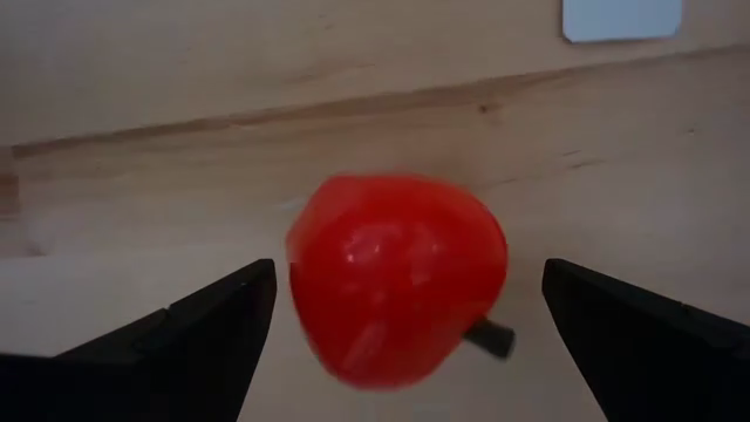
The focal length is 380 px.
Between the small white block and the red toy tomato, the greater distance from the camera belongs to the small white block.
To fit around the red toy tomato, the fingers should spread 5.2 centimeters.
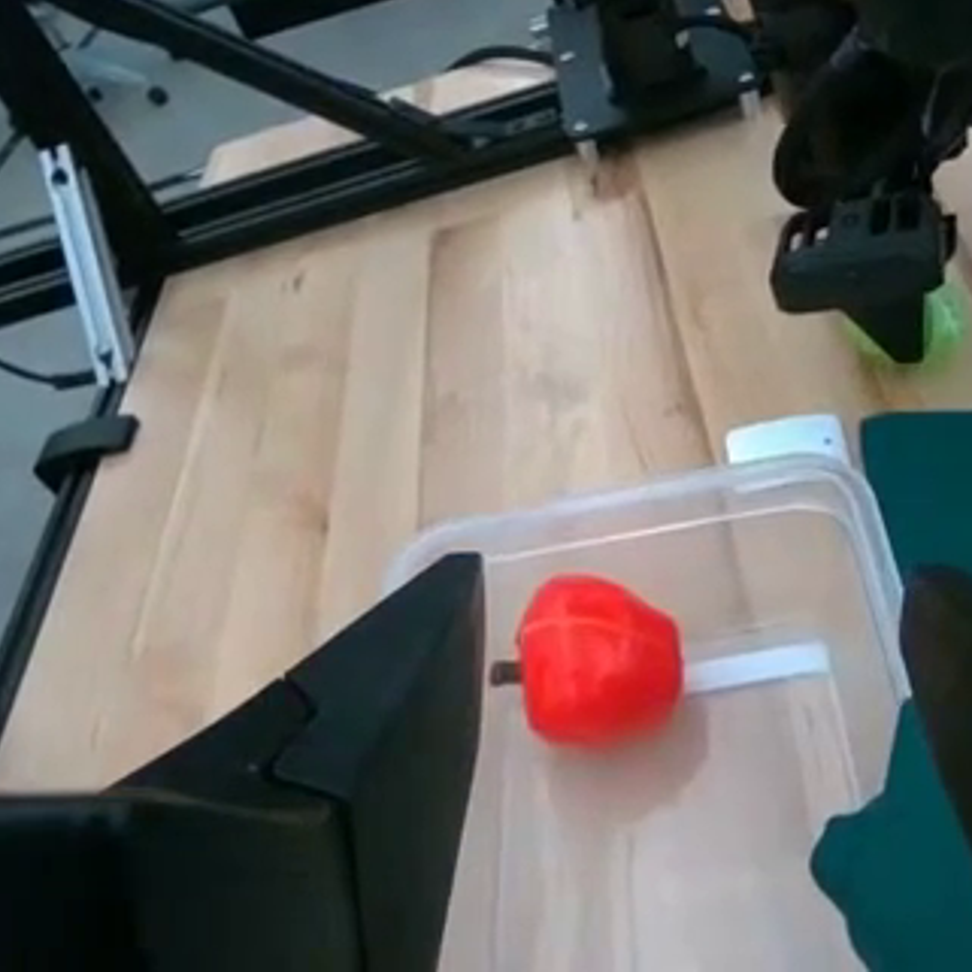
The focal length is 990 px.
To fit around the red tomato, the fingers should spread 5.5 centimeters.
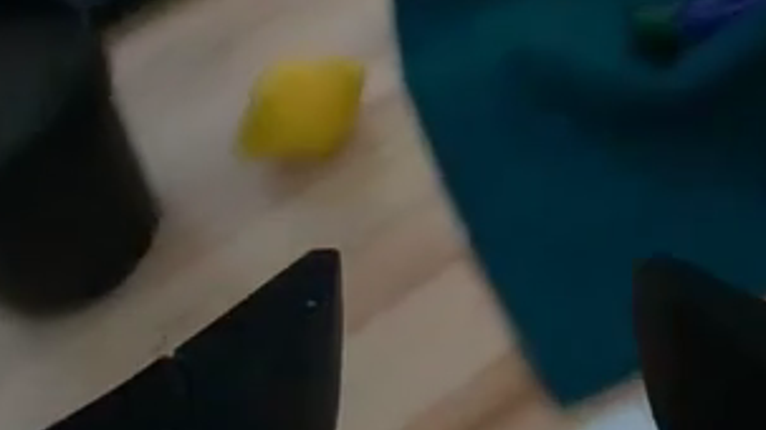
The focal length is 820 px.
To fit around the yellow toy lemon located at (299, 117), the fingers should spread 4.6 centimeters.
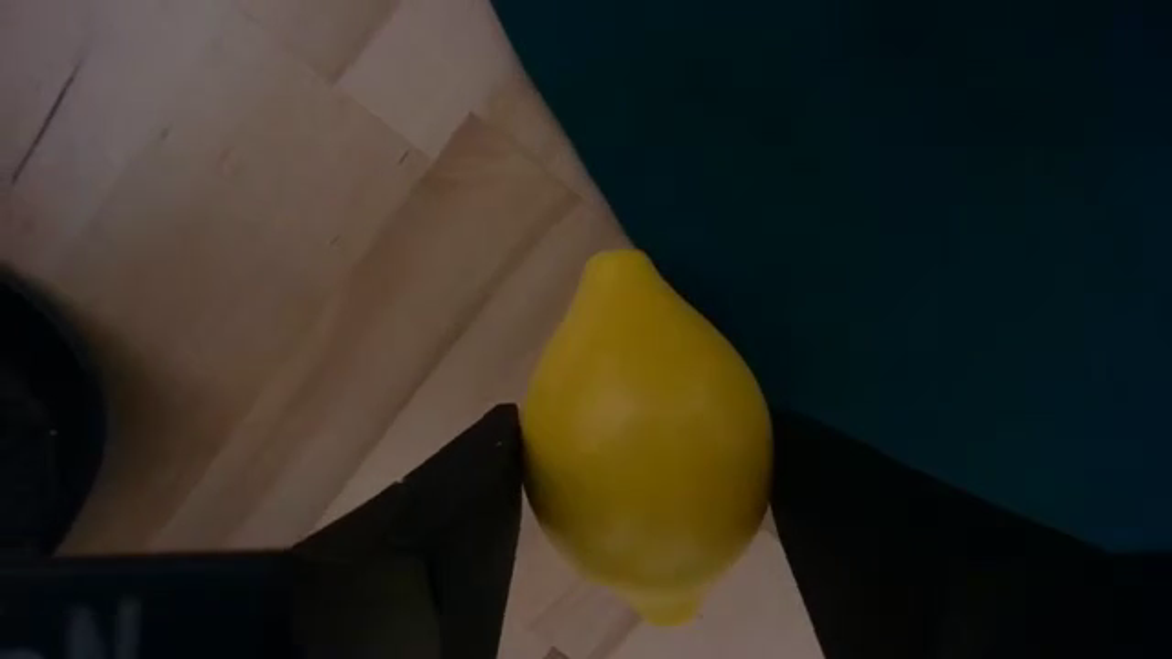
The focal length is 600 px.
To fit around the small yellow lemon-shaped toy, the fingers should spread 4.4 centimeters.
